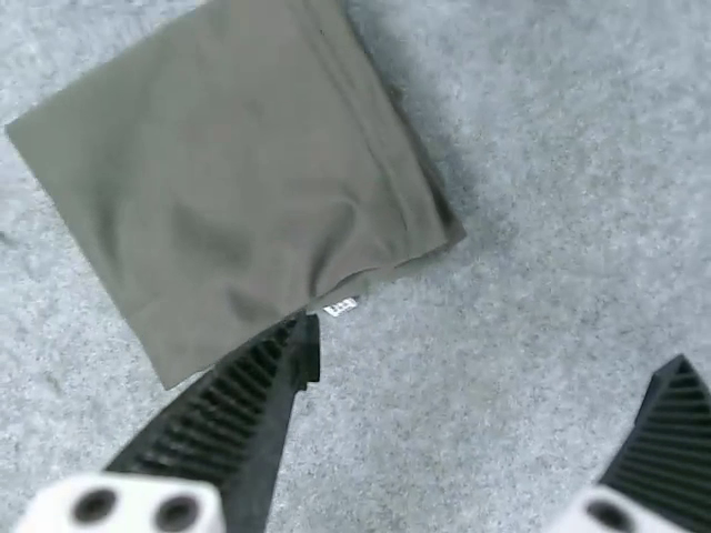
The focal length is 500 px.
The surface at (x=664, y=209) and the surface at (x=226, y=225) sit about 0.219 meters from each other.
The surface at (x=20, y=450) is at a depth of 0.283 meters.
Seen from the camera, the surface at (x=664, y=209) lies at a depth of 0.255 meters.
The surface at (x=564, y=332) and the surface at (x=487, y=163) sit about 0.098 meters from each other.
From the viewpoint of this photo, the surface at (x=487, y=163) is 0.253 meters away.
